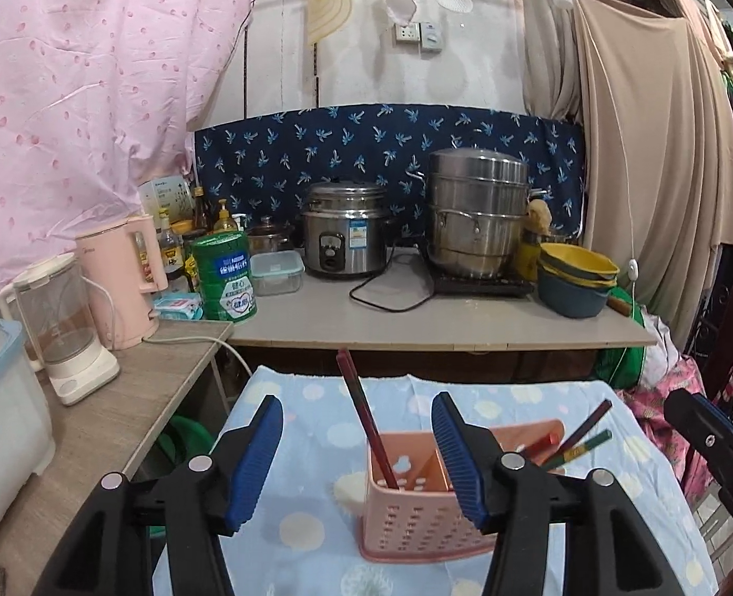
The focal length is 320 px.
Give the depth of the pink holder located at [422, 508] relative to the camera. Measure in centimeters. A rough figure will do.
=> The camera is 20 cm from the pink holder located at [422, 508].
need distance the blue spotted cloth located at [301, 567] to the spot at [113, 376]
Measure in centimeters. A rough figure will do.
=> approx 44 cm
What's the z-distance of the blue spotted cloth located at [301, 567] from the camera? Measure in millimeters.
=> The blue spotted cloth located at [301, 567] sits about 234 mm away.
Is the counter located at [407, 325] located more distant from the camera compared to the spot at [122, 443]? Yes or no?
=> yes
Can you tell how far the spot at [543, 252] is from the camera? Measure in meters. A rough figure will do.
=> Roughly 0.74 m.
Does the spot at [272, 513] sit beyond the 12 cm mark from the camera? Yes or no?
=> yes
